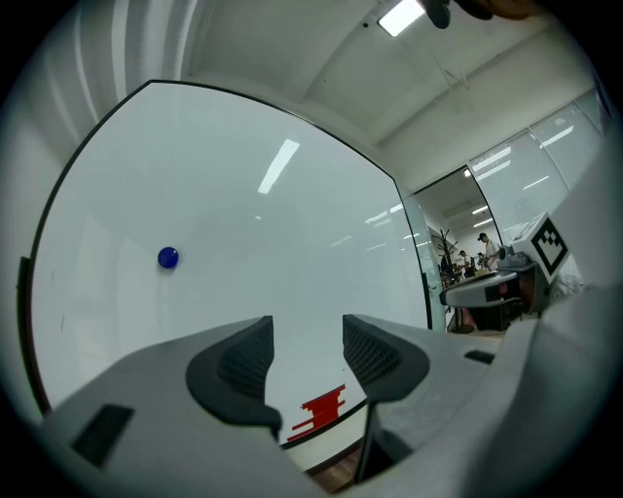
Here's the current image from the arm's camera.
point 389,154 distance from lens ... 2.16 m
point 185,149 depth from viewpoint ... 0.20 m
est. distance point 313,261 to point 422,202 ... 2.69 m
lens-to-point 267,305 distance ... 0.22 m
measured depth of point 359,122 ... 1.87 m
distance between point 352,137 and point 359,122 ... 0.41 m
